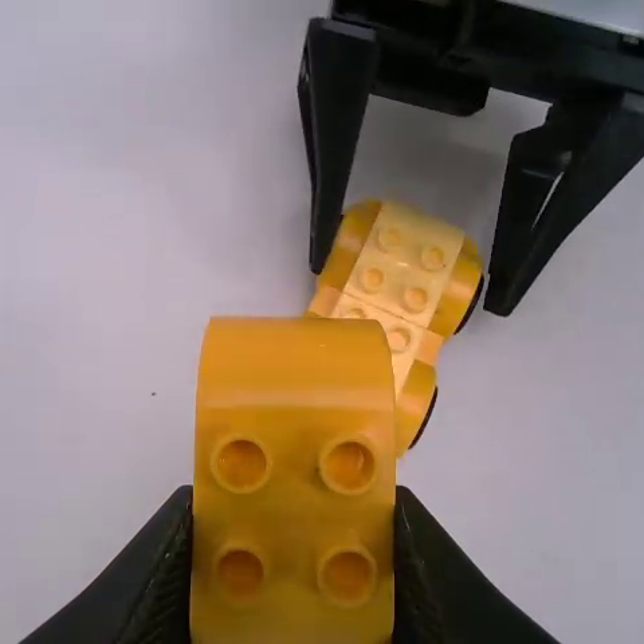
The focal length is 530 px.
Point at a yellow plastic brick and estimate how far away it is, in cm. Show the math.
Position in the image: (295, 408)
Edges: (194, 479), (394, 483)
Apparent size = sqrt((394 - 194)**2 + (483 - 479)**2) = 200 px
Physical size ~ 3.2 cm
Depth = focal length * physical size / apparent size = 530 * 3.2 / 200 = 8.5 cm
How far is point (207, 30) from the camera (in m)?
0.252
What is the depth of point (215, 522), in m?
0.083
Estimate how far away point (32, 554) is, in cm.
19.6
